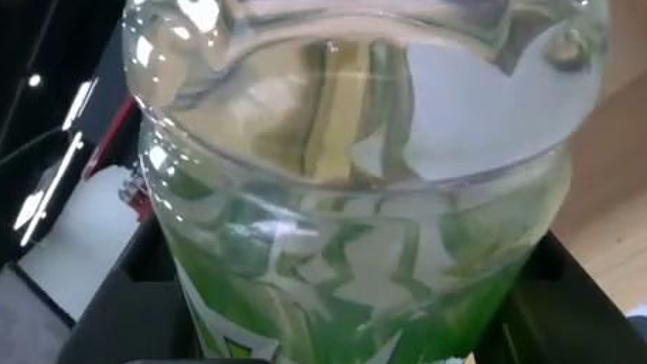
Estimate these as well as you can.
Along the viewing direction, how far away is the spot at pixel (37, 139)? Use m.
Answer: ~3.858 m
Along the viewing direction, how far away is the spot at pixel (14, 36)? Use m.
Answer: ~2.962 m
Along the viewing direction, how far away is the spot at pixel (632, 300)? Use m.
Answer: ~0.287 m
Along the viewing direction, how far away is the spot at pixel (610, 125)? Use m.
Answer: ~0.399 m
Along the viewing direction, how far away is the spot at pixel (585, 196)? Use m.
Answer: ~0.371 m
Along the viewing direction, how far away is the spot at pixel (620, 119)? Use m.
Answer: ~0.393 m
